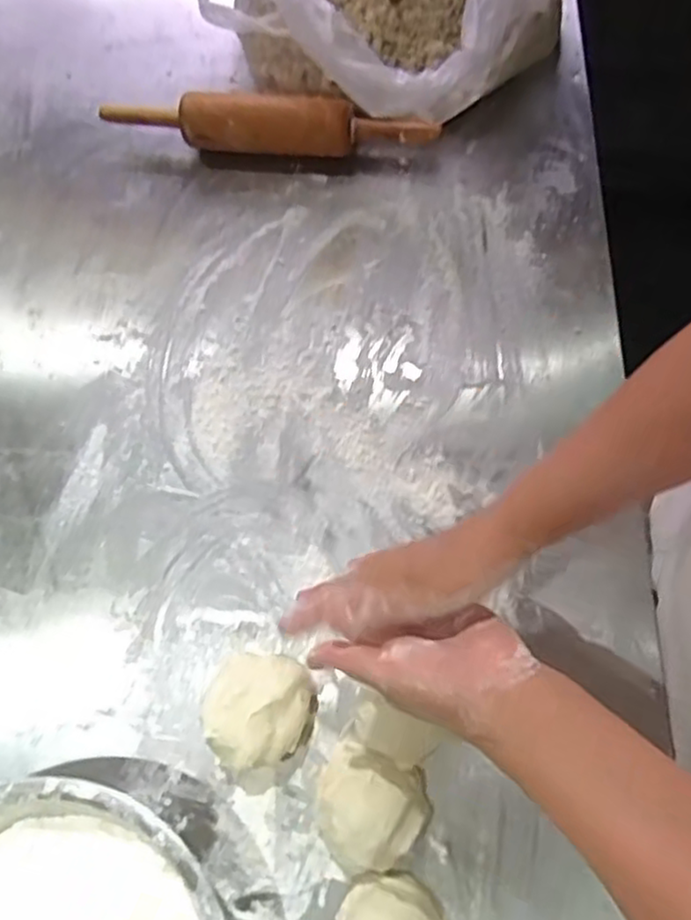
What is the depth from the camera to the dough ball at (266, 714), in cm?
55.2
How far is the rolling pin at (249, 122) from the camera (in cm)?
70.5
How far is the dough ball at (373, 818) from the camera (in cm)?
52.6
